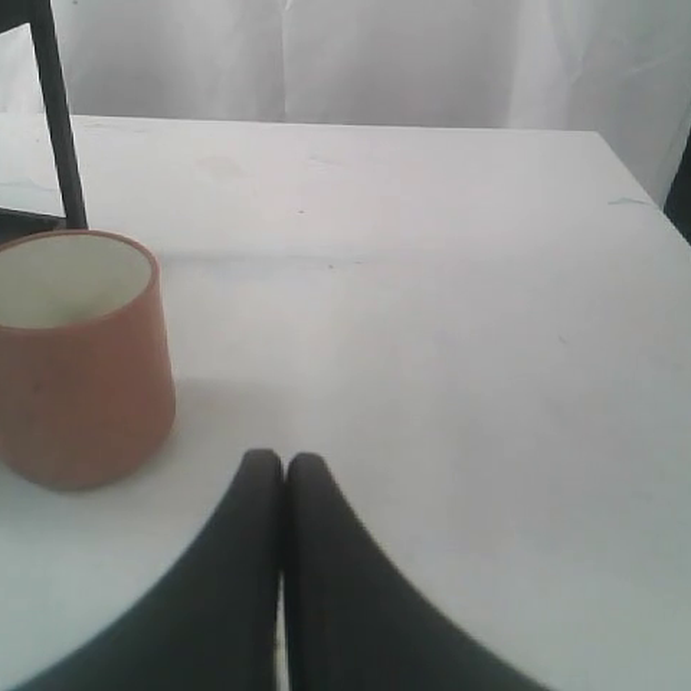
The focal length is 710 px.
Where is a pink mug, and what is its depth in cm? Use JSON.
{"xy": [72, 360], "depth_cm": 27.9}
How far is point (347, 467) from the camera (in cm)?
33.4
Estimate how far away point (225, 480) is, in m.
0.327
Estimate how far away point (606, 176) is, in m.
0.623
